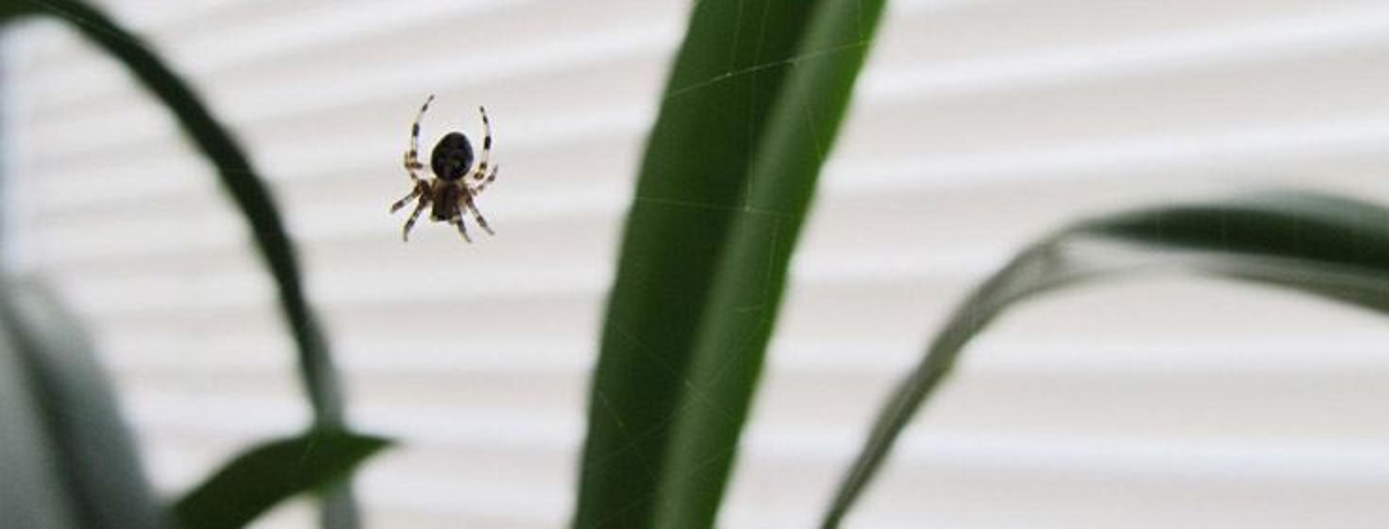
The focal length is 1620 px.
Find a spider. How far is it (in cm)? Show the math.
Position in the image: (448, 178)
Opposite edges: (438, 221), (480, 106)
Size in the image = sqrt((480 - 438)**2 + (221 - 106)**2) = 122 px
True size ~ 1.3 cm
Depth = focal length * true size / size in the image = 1620 * 1.3 / 122 = 17.3 cm
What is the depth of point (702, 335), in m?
0.113
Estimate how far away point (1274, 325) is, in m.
0.161
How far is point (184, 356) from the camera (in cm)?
22.6
